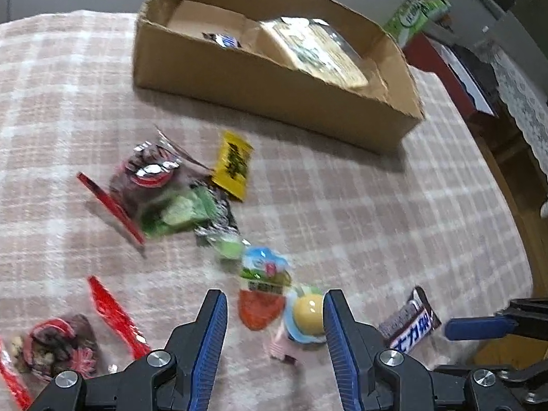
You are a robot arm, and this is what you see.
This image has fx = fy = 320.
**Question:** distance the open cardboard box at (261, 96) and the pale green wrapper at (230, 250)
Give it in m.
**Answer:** 0.121 m.

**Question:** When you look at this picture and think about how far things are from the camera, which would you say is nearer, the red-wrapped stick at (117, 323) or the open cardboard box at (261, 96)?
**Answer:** The red-wrapped stick.

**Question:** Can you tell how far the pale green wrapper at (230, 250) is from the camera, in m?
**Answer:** 0.195 m.

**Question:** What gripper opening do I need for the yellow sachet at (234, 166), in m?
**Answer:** 0.025 m.

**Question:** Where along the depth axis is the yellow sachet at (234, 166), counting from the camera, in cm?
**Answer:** 21.7 cm.

